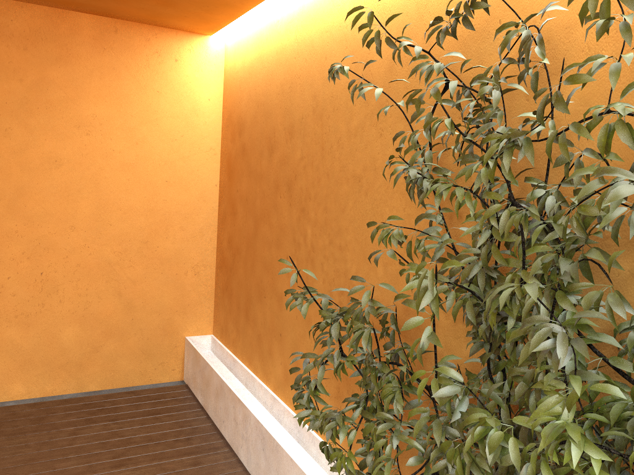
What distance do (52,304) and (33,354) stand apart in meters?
0.42

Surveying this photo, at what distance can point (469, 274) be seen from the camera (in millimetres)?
1697

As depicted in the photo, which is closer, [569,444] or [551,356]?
[569,444]

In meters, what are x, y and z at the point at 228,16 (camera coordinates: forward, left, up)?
(4.00, 0.64, 1.61)

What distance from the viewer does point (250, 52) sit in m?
4.15

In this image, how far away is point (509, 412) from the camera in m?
1.55

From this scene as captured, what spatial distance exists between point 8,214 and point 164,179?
118cm

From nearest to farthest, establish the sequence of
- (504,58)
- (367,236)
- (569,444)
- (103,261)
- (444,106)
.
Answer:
(569,444)
(504,58)
(444,106)
(367,236)
(103,261)

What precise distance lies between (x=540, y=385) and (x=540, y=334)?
13 cm

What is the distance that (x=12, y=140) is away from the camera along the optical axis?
13.3 ft

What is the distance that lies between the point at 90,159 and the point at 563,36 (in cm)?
363

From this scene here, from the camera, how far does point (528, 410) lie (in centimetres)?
158

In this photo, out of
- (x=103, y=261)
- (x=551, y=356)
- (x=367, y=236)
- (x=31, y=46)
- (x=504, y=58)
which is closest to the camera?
(x=551, y=356)

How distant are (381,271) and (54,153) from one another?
291 cm

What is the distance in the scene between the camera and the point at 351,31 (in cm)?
286

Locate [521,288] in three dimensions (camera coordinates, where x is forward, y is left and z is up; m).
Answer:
(1.38, -0.51, -0.13)

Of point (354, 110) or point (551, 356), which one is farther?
point (354, 110)

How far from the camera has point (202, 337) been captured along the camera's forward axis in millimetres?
4905

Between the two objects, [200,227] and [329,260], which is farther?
[200,227]

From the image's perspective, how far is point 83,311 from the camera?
443 centimetres

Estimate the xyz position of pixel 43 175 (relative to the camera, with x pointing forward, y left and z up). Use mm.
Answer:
(4176, 2079, 469)

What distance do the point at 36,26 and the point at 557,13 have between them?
147 inches

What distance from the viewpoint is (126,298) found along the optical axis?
15.0ft
